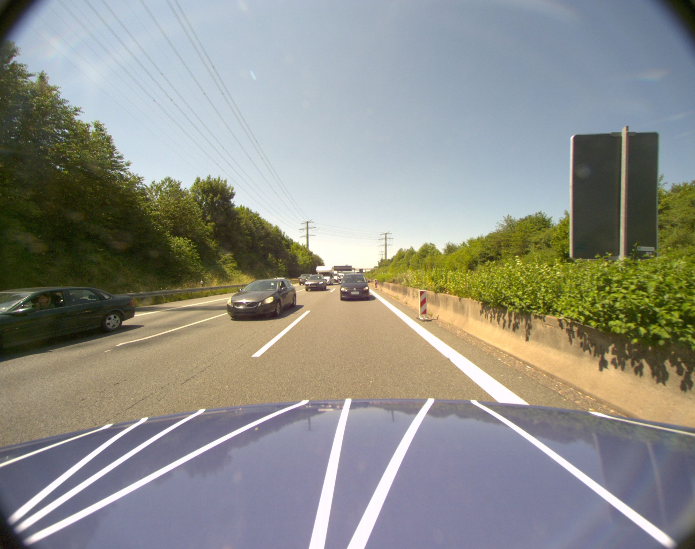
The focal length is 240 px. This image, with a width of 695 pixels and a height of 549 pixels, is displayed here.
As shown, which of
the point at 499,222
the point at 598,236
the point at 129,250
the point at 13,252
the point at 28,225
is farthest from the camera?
the point at 499,222

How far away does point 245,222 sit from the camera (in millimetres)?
48160

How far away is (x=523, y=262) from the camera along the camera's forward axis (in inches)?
1376

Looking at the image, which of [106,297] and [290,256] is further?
[290,256]

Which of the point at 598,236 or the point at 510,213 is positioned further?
the point at 510,213

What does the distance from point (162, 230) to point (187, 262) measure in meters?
3.52

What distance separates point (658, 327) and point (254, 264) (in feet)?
164

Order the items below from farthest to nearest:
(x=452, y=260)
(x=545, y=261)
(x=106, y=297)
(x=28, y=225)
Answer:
(x=452, y=260)
(x=28, y=225)
(x=106, y=297)
(x=545, y=261)

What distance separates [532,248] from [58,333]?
46766 millimetres

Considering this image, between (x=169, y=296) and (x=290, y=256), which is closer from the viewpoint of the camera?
(x=169, y=296)

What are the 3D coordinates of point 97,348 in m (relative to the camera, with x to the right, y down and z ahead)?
(-6.33, 1.79, 6.15)

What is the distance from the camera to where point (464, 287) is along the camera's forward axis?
6.84 metres

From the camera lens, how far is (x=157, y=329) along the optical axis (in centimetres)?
816

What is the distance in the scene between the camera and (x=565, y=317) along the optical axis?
3191 millimetres

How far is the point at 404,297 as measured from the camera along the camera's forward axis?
13.2m

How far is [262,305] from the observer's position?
28.1ft

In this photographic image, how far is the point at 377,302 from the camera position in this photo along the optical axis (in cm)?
1370

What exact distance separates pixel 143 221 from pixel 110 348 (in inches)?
795

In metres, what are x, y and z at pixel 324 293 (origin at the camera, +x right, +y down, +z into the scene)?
(-2.25, 1.45, 22.01)

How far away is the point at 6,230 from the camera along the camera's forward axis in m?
11.5

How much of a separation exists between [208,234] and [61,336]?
110 feet

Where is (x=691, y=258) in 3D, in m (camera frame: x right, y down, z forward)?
(25.57, -1.44, 18.20)

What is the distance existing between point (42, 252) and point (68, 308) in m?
13.6
